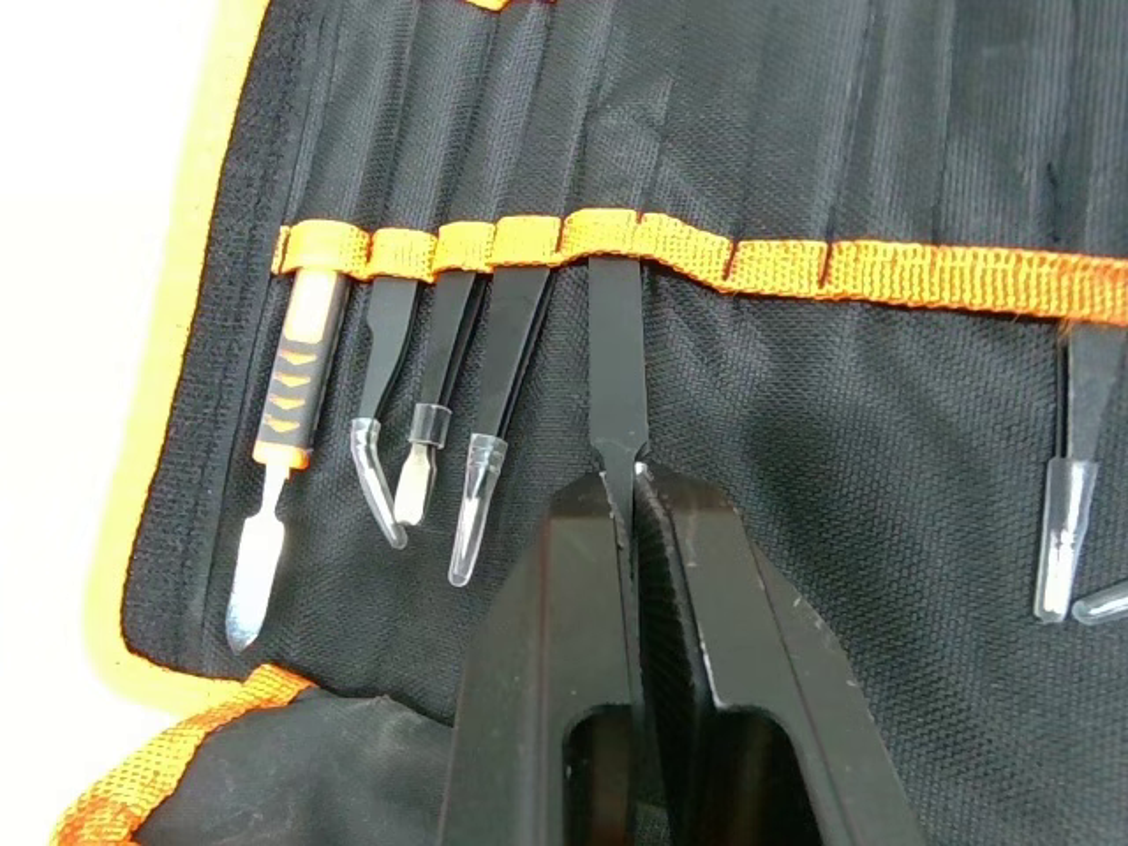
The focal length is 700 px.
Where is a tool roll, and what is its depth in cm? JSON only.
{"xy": [864, 198], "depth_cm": 11.3}
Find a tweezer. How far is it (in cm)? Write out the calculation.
Location: (1090, 356)
Edge pixels: (1036, 614), (1096, 326)
Apparent size = √((1096 − 1036)² + (614 − 326)²) = 294 px
Actual size ≈ 4.2 cm
Distance from the camera = focal length × actual size ÷ apparent size = 700 × 4.2 ÷ 294 = 10.0 cm
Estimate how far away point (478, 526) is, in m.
0.12
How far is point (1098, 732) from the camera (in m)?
0.09
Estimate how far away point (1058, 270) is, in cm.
10.2
